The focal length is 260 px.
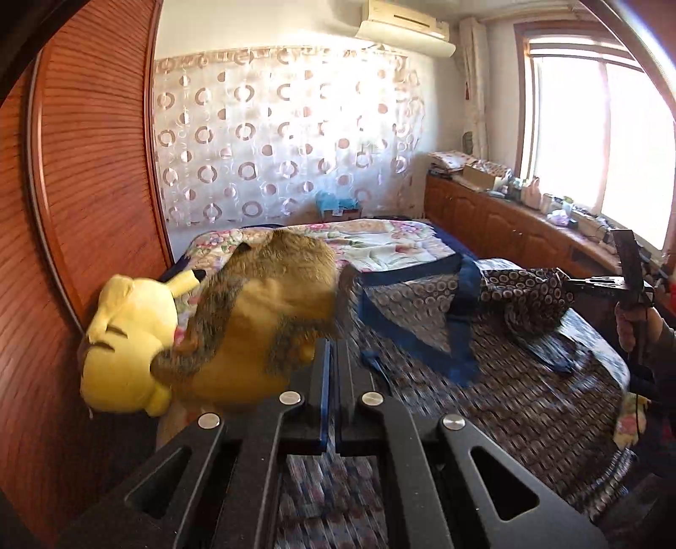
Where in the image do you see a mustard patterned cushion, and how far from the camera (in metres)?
(271,304), 0.320 metres

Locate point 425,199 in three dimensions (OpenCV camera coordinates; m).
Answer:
(0.888, -0.801, 2.274)

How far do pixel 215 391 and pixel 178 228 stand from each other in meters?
2.126

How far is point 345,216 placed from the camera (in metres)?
1.991

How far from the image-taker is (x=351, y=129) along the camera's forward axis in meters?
1.833

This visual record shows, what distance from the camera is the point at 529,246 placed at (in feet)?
4.211

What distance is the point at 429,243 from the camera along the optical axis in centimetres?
136.3

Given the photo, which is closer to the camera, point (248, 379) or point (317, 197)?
point (248, 379)

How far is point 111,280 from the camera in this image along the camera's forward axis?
49.1cm

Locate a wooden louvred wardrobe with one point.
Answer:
[85,211]

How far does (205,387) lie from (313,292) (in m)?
0.187

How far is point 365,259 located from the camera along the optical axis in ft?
3.768

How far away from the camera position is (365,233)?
55.17 inches

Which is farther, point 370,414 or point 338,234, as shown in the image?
point 338,234

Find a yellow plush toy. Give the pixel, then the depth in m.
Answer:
(127,342), 0.434 m

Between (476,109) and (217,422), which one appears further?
(476,109)

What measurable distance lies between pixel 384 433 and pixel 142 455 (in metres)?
0.606

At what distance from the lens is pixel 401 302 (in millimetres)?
395

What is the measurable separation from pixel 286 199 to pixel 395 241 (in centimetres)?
107.7

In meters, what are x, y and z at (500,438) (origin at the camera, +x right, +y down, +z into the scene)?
(0.189, 0.173, 0.210)
